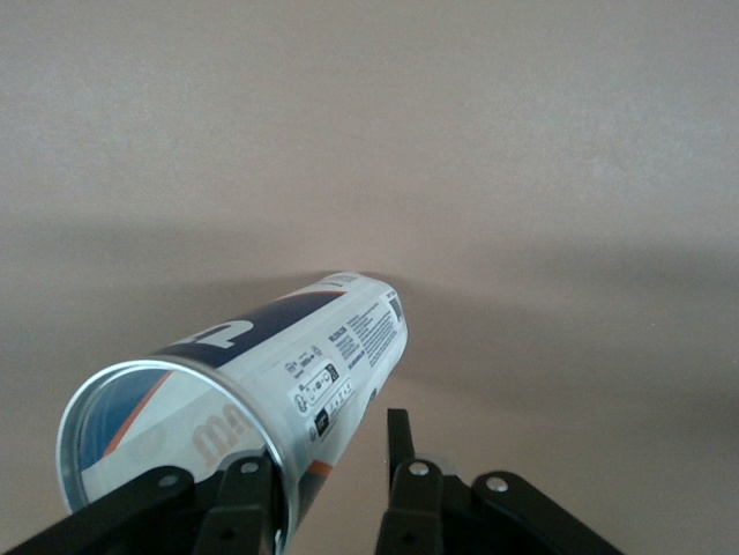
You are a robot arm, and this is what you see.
Based on this wrist cam shot, is the can left of where the TCP is now? Return a boolean. -> true
